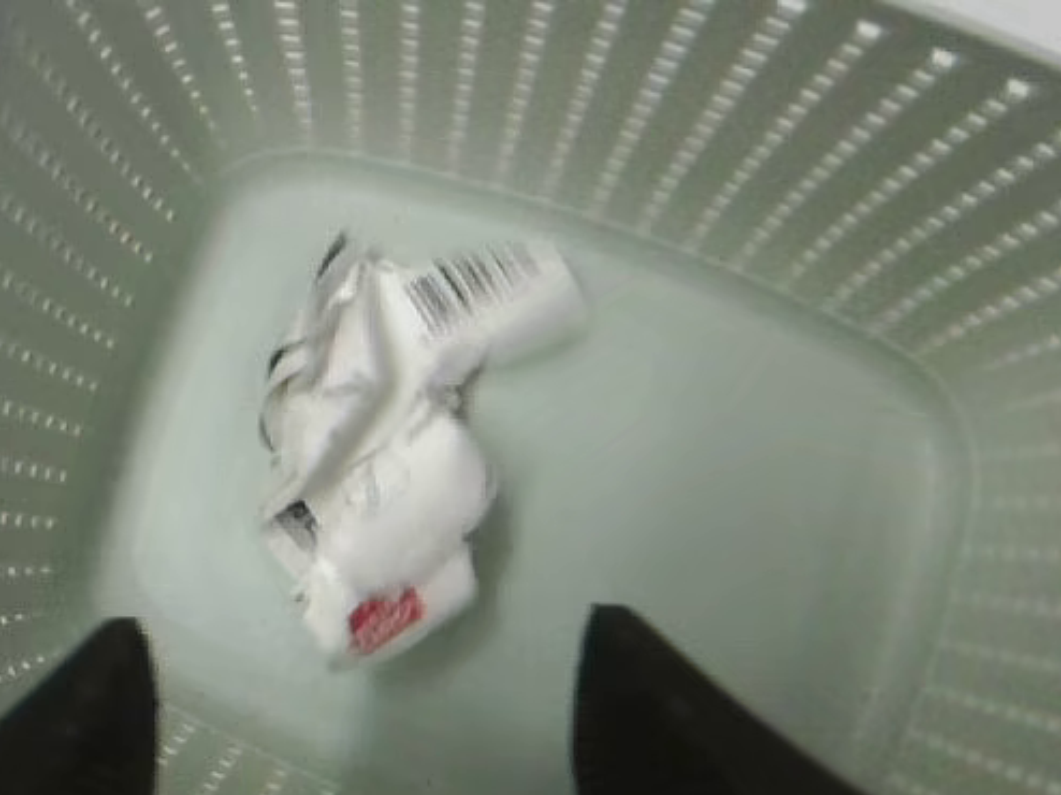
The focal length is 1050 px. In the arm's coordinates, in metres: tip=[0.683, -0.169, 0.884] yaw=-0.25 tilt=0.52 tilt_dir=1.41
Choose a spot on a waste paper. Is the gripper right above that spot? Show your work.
Waste paper: at (387, 441)
Where the gripper would land: (386, 648)
Offset right in the picture ≈ 0.000 m
Offset up in the picture ≈ 0.041 m
Picture right, in the arm's axes = (cos(yaw), sin(yaw)) = (cos(-0.25), sin(-0.25)) = (0.969, -0.247)
Picture up, in the arm's axes = (-sin(yaw), cos(yaw)) = (0.247, 0.969)
Move = offset right * picture right + offset up * picture up = 0.000 * (0.969, -0.247) + 0.041 * (0.247, 0.969) = (0.010, 0.040) m
Goal = tip + move = (0.683, -0.169) + (0.010, 0.040) = (0.693, -0.129) m
Length of the move = sqrt(0.010^2 + 0.040^2) = 0.041 m
Lined up (within 0.02 m)? 0.041 >= 0.02, so no
